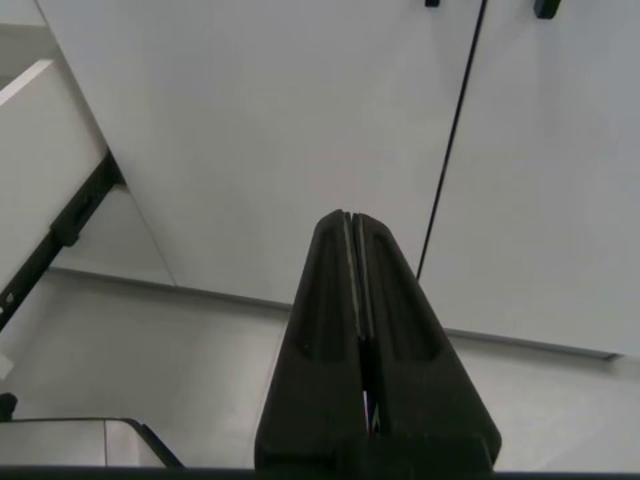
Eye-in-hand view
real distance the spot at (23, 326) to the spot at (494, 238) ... 766 mm.
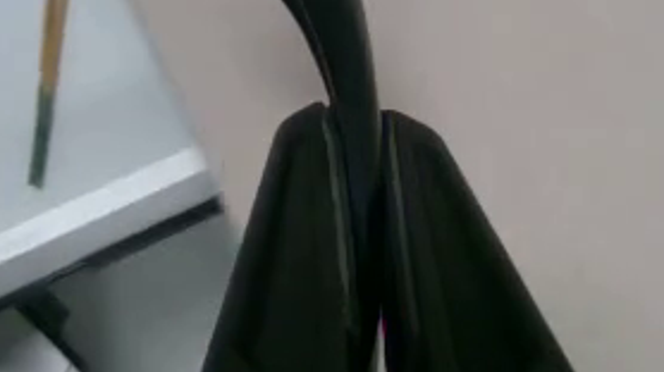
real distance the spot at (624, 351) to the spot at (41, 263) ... 408 mm.
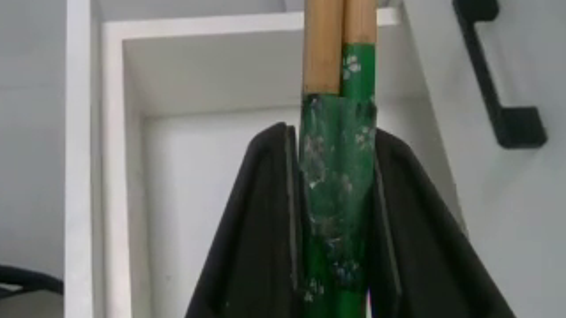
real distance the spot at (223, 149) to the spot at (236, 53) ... 105 mm.
